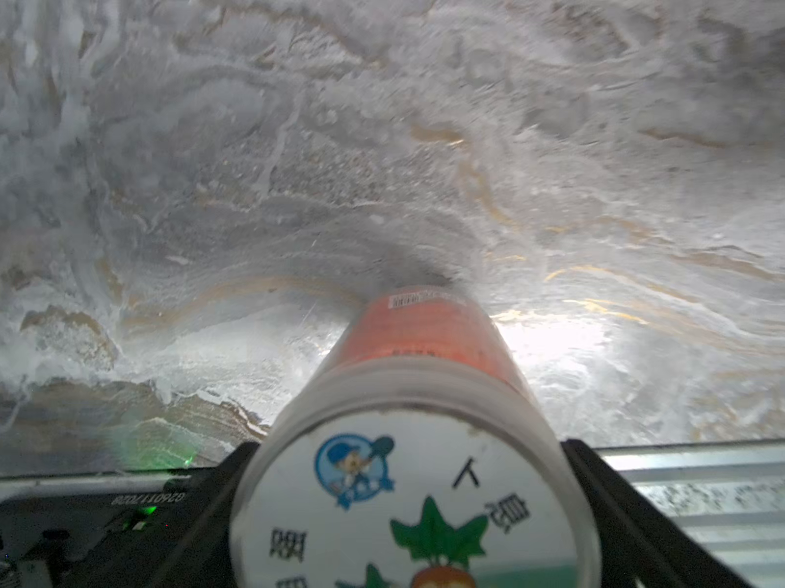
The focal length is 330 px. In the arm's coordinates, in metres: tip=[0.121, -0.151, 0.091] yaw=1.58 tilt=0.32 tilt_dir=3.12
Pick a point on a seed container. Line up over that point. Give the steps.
Seed container: pixel (406, 508)
Spot straight below the gripper: (412, 461)
Error right in the picture ≈ -0.001 m
Error up in the picture ≈ 0.015 m (measured parallel to the ground, though from here the point appears below the landing spot)
Picture right, in the arm's axes = (cos(yaw), sin(yaw)) = (cos(1.58), sin(1.58)) = (-0.009, 1.000)
Picture up, in the arm's axes = (-sin(yaw), cos(yaw)) = (-1.000, -0.009)
Move = error right × picture right + error up × picture up = -0.001 × (-0.009, 1.000) + 0.015 × (-1.000, -0.009) = (-0.015, -0.001) m
Target = tip + move = (0.121, -0.151) + (-0.015, -0.001) = (0.106, -0.152) m
Distance to move = √((-0.015)² + (-0.001)²) = 0.015 m
Lined up already (within 0.02 m)? 0.015 < 0.02, so yes
